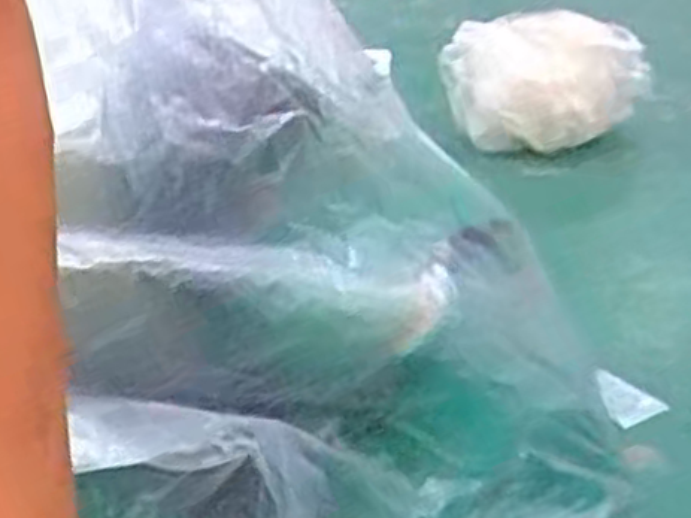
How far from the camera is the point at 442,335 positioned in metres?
0.46

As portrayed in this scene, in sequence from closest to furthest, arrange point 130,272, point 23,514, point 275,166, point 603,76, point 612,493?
point 23,514 < point 130,272 < point 275,166 < point 612,493 < point 603,76

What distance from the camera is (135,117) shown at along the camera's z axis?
1.302 feet

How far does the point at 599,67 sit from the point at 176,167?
96.4 centimetres

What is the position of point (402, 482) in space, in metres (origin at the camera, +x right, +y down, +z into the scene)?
(0.024, 0.097, 0.472)

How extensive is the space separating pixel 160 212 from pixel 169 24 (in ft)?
0.31

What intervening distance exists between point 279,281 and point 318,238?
5.8 centimetres

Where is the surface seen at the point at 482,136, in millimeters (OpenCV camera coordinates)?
(162, -145, 1300)

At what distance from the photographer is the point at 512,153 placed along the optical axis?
4.230 feet

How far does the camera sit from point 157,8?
0.44 m

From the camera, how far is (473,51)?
1315mm

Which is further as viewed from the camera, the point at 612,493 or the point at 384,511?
the point at 612,493

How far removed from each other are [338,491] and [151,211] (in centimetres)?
13.9

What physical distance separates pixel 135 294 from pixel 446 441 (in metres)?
0.18

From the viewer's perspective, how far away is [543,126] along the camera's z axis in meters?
1.32

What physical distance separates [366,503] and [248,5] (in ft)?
0.73

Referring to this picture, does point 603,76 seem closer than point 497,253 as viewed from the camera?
No

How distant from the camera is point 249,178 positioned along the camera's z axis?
1.429 ft

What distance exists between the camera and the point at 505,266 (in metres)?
0.58

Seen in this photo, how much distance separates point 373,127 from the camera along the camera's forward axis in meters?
0.52

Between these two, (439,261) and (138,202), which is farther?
(439,261)

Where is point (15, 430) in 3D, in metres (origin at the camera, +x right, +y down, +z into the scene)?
(-0.077, 0.040, 0.247)

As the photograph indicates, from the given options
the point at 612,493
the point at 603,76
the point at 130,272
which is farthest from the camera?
the point at 603,76
